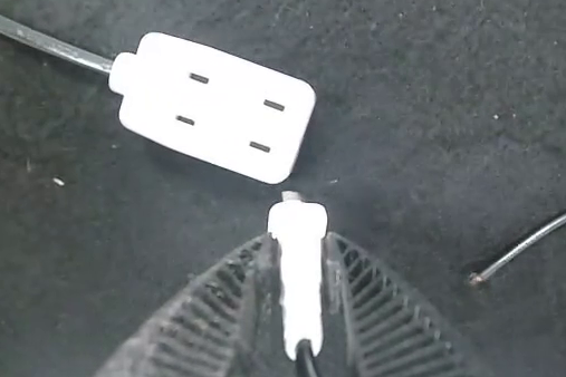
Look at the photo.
the white outlet socket aperture needed ... 1 inch
the white outlet socket measured length ... 2 inches
